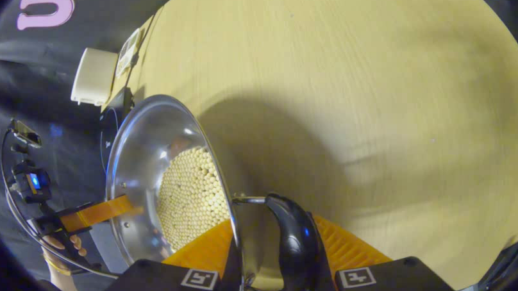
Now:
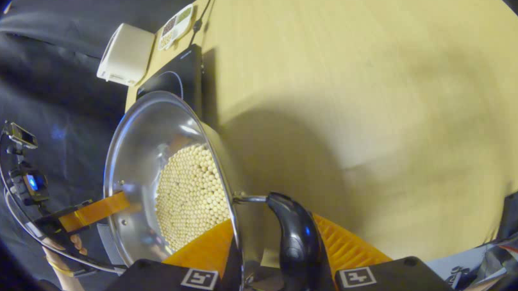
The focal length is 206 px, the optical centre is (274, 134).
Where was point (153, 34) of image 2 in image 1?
[116, 54]
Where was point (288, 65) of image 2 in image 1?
hidden
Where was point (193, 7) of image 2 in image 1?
[140, 32]
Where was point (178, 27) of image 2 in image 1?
[128, 54]
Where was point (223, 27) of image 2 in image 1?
[152, 61]
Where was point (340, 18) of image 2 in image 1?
[222, 63]
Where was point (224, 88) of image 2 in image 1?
hidden
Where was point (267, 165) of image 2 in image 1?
hidden
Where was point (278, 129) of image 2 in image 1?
hidden
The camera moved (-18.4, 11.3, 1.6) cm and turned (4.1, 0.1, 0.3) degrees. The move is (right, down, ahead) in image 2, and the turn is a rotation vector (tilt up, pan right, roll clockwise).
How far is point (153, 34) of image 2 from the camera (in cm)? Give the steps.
In image 1: (116, 54)
Lens distortion: too large to triangulate
Depth by eye ≈ 61.2 cm
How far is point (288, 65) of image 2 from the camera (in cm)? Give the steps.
In image 1: hidden, so can't triangulate
Depth by eye ≈ 30.8 cm
